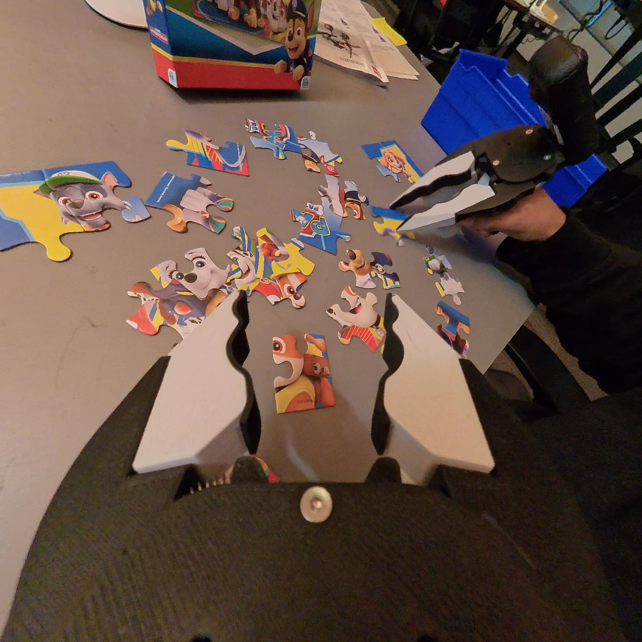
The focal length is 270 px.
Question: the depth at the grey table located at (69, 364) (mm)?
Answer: 156

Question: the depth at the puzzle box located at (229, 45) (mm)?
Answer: 270

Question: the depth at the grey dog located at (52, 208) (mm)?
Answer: 186

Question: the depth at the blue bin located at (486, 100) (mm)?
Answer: 404

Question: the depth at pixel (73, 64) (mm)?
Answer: 240

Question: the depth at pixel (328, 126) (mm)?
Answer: 366

